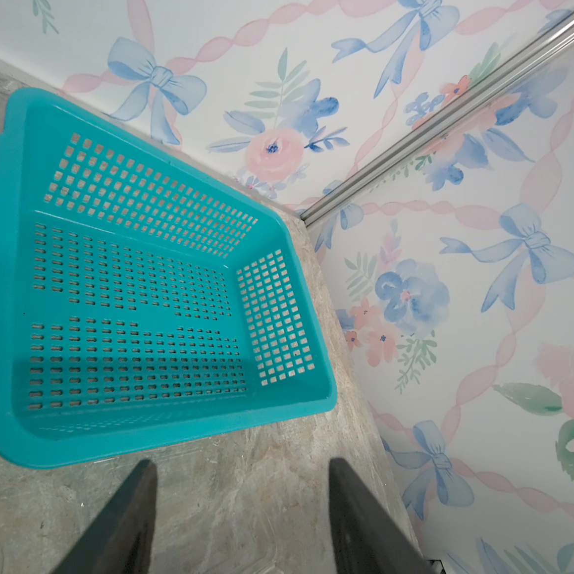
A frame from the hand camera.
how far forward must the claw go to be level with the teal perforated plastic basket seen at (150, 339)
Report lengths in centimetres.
The teal perforated plastic basket seen at (150, 339): 23.5 cm.
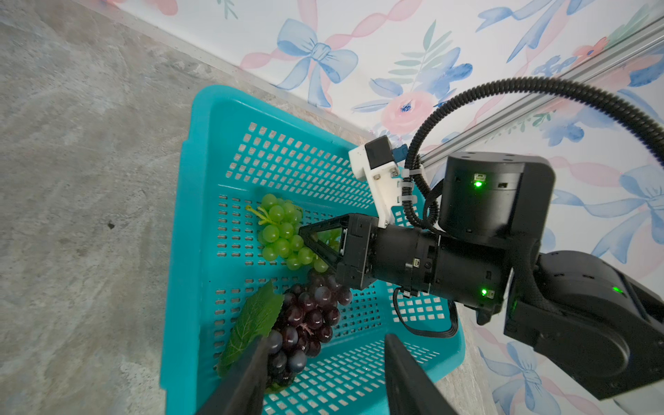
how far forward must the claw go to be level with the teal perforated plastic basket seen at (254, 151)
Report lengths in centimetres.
The teal perforated plastic basket seen at (254, 151): 18.7 cm.
